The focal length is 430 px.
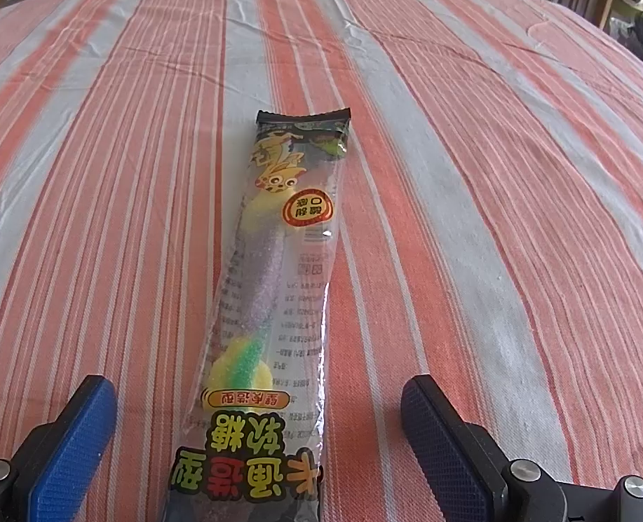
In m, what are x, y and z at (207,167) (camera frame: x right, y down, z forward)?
(-0.048, -0.041, 0.178)

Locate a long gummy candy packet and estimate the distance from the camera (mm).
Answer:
(259, 385), 105 mm

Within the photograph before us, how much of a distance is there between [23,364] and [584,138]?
312 mm

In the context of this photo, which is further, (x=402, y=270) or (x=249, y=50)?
(x=249, y=50)

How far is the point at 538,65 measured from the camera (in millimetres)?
300

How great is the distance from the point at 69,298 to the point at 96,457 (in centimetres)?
6.4

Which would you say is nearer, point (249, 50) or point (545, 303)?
point (545, 303)

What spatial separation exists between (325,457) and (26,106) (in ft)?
0.833

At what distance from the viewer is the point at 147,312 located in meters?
0.130

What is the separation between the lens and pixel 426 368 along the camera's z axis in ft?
0.423

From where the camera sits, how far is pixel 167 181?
0.171 m

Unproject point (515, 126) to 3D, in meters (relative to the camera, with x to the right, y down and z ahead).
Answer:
(0.116, -0.077, 0.227)

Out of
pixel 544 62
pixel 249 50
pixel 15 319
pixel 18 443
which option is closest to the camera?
pixel 18 443

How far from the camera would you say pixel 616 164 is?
0.724 ft

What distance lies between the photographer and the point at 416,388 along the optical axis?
10.7 centimetres

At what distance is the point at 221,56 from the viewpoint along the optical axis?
24.8 cm

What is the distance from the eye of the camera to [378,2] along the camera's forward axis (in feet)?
1.142

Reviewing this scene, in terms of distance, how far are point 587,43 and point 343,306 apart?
47.3cm
